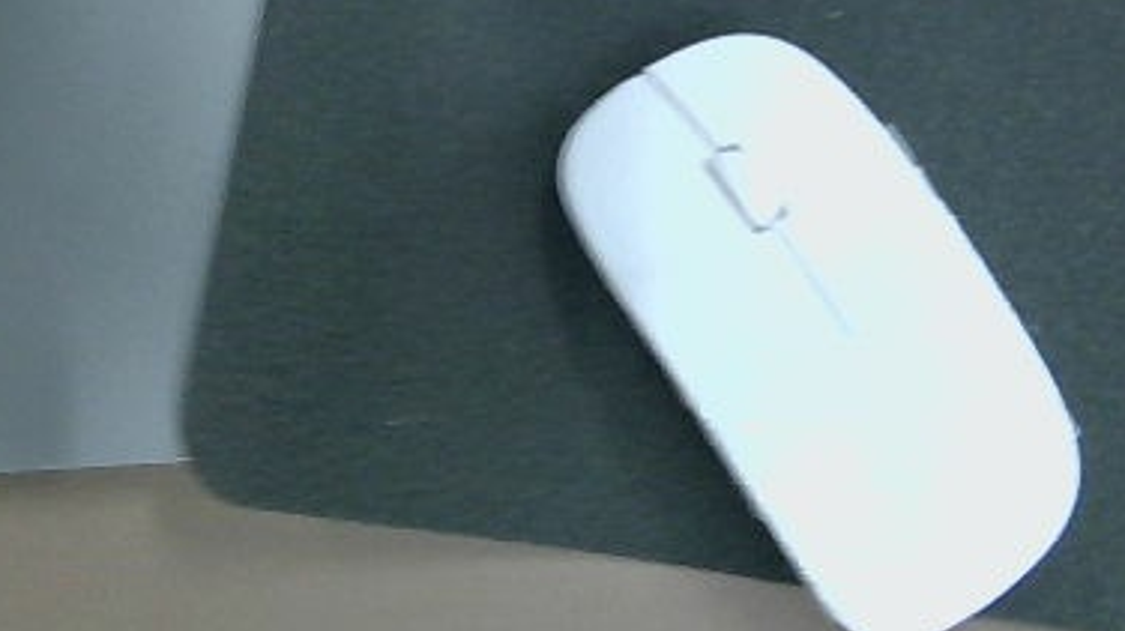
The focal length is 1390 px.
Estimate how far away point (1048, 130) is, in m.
0.273
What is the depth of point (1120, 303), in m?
0.272
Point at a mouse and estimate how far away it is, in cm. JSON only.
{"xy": [818, 306], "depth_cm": 23.8}
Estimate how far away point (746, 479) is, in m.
0.239
